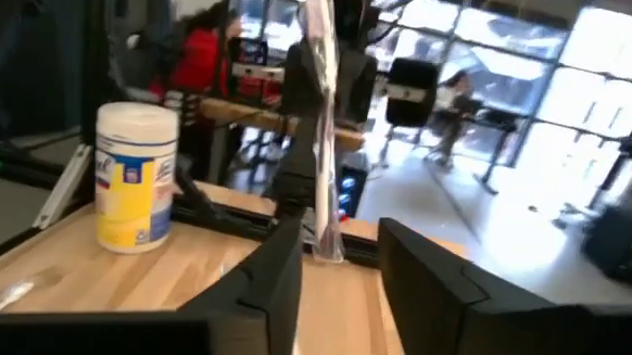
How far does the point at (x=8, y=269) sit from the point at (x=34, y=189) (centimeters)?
About 23.3 centimeters.
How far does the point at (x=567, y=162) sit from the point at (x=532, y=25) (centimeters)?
About 174.0 centimeters.
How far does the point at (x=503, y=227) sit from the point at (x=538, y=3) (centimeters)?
About 267.9 centimeters.
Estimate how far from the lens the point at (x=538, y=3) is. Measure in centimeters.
About 392.9 centimeters.
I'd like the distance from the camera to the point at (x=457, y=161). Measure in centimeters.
About 434.7 centimeters.
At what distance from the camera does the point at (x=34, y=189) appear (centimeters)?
About 62.7 centimeters.
